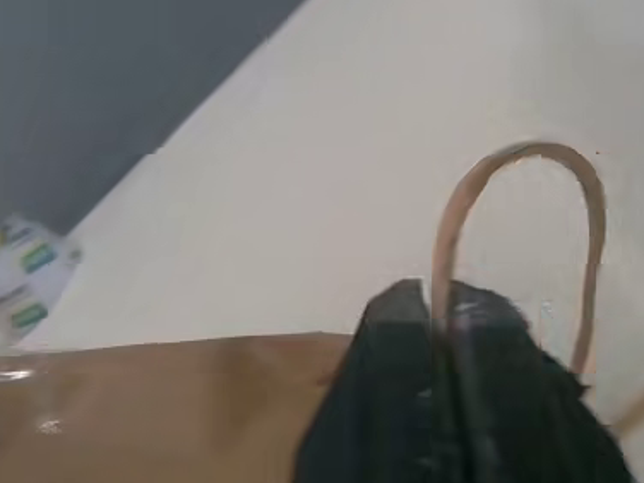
Q1. Given the surface at (617, 399) and the surface at (177, 132), return the one farther from the camera.
A1. The surface at (177, 132).

Q2. Given the surface at (456, 375) and the surface at (14, 244), return the one farther from the camera.
A2. The surface at (14, 244).

Q3. Given the surface at (533, 353) and the surface at (12, 316), return the one farther from the camera.
A3. The surface at (12, 316).

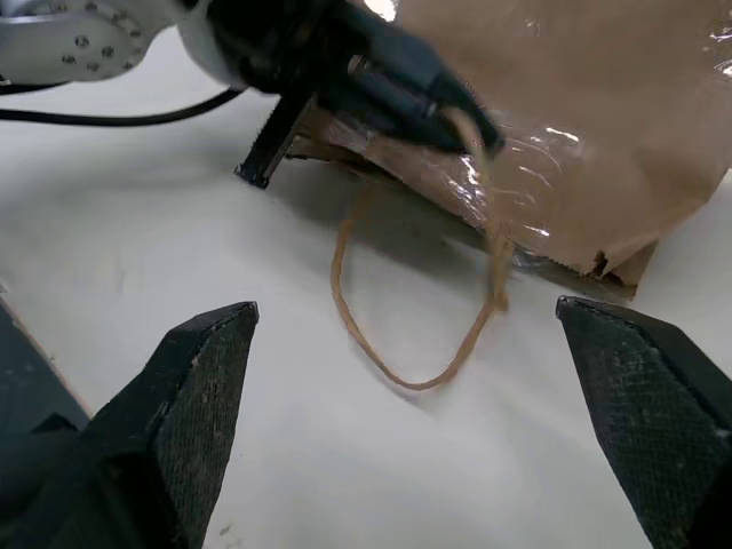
Q4. Given the surface at (448, 383) and the surface at (32, 321), return the one farther from the camera.
A4. The surface at (32, 321).

Q5. Given the surface at (452, 453) and the surface at (613, 279), return the one farther from the camera.
A5. The surface at (613, 279).

Q6. Given the surface at (181, 429) and the surface at (404, 260), return the one farther from the camera.
A6. The surface at (404, 260).

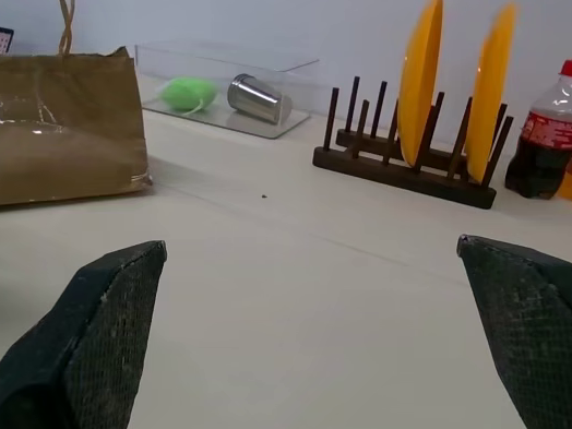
Q7. Given the surface at (524, 192) and the surface at (491, 267), return the one farther from the camera.
A7. The surface at (524, 192).

Q8. Given the surface at (333, 276) and the surface at (552, 122), return the one farther from the camera.
A8. The surface at (552, 122).

